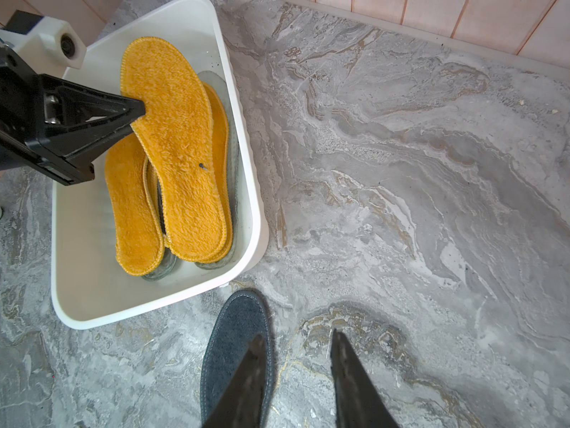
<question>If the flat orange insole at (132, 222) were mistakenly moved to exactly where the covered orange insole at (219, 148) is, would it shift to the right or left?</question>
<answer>right</answer>
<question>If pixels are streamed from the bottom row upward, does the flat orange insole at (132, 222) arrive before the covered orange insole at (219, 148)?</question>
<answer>yes</answer>
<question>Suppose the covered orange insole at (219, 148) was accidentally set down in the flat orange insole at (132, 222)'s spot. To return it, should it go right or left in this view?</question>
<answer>right</answer>
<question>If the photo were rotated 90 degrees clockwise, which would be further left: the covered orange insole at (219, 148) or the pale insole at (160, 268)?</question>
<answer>the pale insole</answer>
